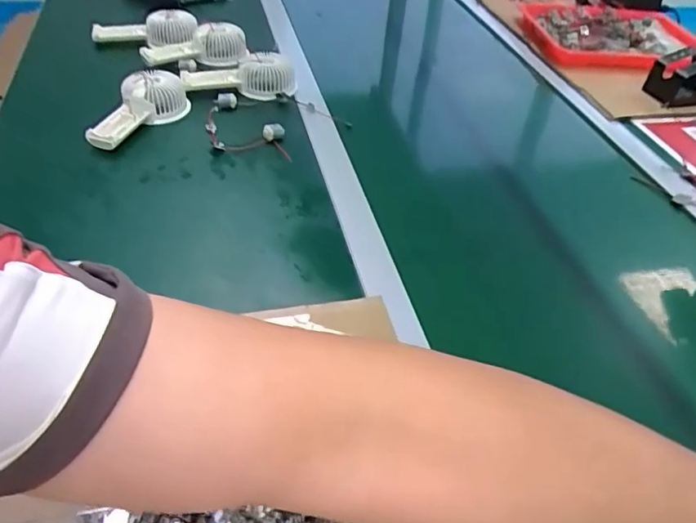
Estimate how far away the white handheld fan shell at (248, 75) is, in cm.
78.0
